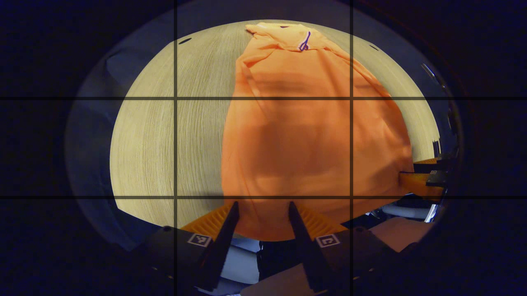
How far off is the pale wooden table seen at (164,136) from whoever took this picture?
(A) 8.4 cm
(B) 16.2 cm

(B) 16.2 cm

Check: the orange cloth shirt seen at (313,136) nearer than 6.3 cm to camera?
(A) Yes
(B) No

(B) No

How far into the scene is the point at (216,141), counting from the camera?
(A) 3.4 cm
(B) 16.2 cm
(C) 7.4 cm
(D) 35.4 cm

(B) 16.2 cm

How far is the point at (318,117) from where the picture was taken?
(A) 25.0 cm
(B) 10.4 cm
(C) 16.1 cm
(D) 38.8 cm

(C) 16.1 cm

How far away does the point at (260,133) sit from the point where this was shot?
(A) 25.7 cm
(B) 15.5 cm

(B) 15.5 cm

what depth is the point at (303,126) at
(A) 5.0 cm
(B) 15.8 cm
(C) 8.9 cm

(B) 15.8 cm

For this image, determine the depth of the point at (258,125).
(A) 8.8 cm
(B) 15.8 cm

(B) 15.8 cm

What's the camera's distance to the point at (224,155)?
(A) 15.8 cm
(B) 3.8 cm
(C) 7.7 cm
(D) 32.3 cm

(A) 15.8 cm

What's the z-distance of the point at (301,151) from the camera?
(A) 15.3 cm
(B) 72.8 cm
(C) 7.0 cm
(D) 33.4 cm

(A) 15.3 cm

